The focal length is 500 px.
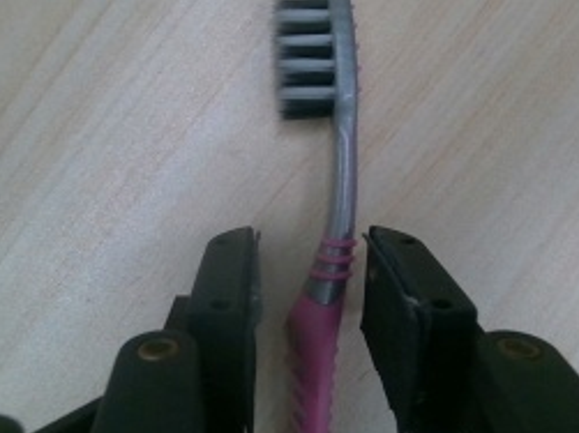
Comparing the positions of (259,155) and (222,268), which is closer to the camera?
(222,268)

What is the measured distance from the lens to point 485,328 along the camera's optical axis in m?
0.123

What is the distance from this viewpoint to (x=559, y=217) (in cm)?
12.8

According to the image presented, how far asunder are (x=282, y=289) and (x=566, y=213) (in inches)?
2.89

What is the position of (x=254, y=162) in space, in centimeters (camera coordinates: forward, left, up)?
(11.8, 0.8, 1.3)

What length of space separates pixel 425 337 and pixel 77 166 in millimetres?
84

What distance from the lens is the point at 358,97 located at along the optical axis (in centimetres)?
12.2

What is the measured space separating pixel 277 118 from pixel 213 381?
2.68 inches

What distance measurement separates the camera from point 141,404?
5.7 centimetres

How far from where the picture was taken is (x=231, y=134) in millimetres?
117

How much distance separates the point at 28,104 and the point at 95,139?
0.055ft

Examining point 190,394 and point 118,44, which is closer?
point 190,394

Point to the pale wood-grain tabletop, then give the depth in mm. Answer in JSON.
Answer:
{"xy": [5, 134], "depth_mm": 111}

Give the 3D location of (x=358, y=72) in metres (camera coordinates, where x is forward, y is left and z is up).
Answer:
(0.122, -0.016, 0.034)

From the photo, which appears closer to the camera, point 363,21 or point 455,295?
point 455,295

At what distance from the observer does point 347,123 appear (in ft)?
0.366

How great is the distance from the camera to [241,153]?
0.117 m

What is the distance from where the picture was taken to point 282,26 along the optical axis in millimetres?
112
